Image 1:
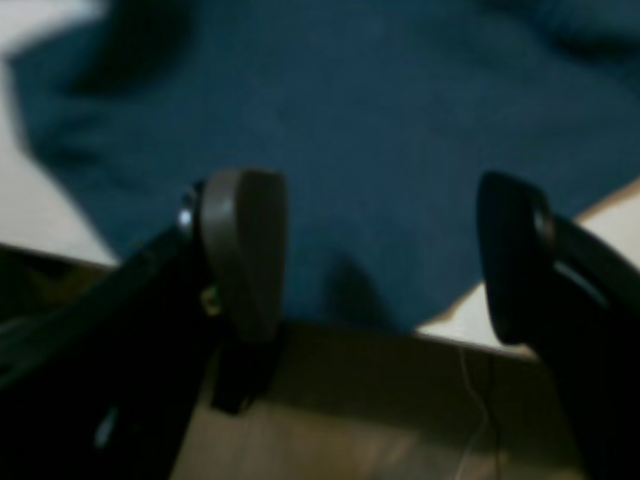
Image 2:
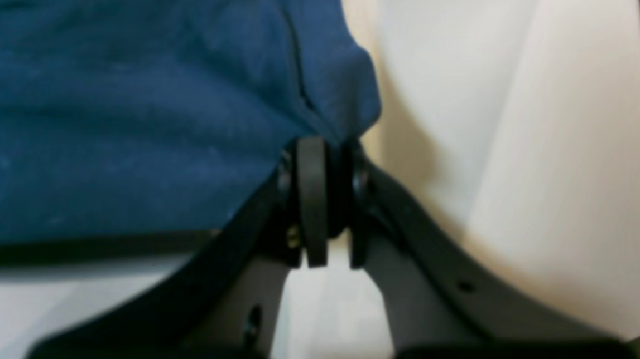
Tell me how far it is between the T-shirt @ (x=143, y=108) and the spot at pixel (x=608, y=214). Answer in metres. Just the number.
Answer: 0.323
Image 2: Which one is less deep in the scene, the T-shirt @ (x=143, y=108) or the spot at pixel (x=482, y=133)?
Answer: T-shirt @ (x=143, y=108)
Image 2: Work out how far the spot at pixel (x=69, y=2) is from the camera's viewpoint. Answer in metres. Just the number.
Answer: 0.138
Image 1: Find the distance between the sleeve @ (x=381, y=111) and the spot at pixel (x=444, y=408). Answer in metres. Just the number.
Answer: 0.951
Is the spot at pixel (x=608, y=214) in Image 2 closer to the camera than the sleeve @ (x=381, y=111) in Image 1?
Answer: no
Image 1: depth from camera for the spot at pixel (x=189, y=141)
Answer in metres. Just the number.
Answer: 0.152
